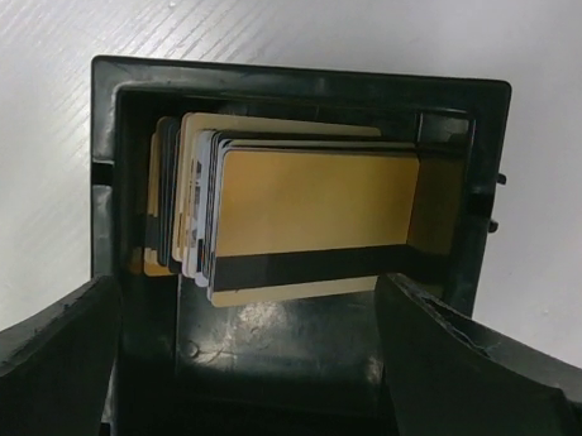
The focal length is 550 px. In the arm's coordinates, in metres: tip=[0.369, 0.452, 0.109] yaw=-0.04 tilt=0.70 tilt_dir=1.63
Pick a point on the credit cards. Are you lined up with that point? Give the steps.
Credit cards: pixel (313, 221)
Going straight down, the gripper lands at: (256, 250)
Gap right in the picture ≈ 0.020 m
Gap up in the picture ≈ 0.008 m
Picture right, in the arm's axes = (cos(yaw), sin(yaw)) = (cos(-0.04), sin(-0.04)) = (0.999, -0.040)
Picture up, in the arm's axes = (-sin(yaw), cos(yaw)) = (0.040, 0.999)
Move = gap right × picture right + gap up × picture up = 0.020 × (0.999, -0.040) + 0.008 × (0.040, 0.999) = (0.020, 0.007) m
New position = tip + move = (0.369, 0.452) + (0.020, 0.007) = (0.389, 0.459) m
Length of the move = √(0.020² + 0.007²) = 0.021 m
Lined up (within 0.02 m)? 0.021 ≥ 0.02, so no
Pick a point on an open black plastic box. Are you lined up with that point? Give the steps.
Open black plastic box: pixel (301, 76)
Going straight down, the gripper lands at: (256, 250)
Gap right in the picture ≈ 0.015 m
Gap up in the picture ≈ 0.056 m
Picture right, in the arm's axes = (cos(yaw), sin(yaw)) = (cos(-0.04), sin(-0.04)) = (0.999, -0.040)
Picture up, in the arm's axes = (-sin(yaw), cos(yaw)) = (0.040, 0.999)
Move = gap right × picture right + gap up × picture up = 0.015 × (0.999, -0.040) + 0.056 × (0.040, 0.999) = (0.017, 0.055) m
New position = tip + move = (0.369, 0.452) + (0.017, 0.055) = (0.386, 0.507) m
Length of the move = √(0.017² + 0.055²) = 0.058 m
Lined up (within 0.02 m)? 0.058 ≥ 0.02, so no
